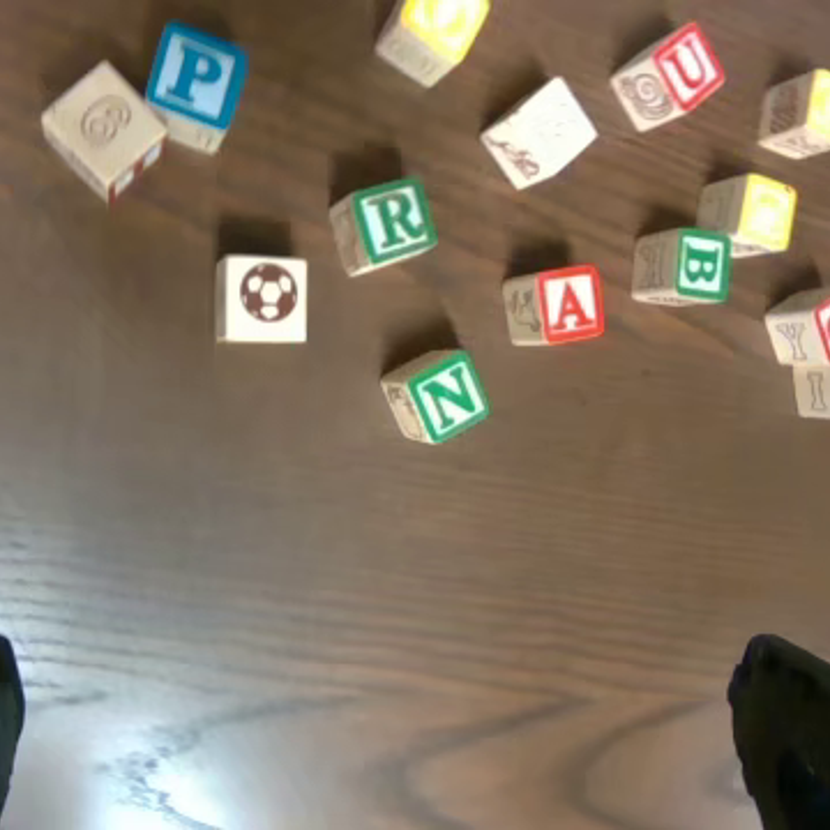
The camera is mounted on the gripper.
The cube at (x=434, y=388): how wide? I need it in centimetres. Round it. 4 centimetres
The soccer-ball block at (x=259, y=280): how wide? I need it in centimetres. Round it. 3 centimetres
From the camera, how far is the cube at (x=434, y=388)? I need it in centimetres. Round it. 30 centimetres
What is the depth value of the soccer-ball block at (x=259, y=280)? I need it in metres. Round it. 0.27 metres
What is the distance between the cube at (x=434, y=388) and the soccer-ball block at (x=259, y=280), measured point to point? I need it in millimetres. 81 millimetres
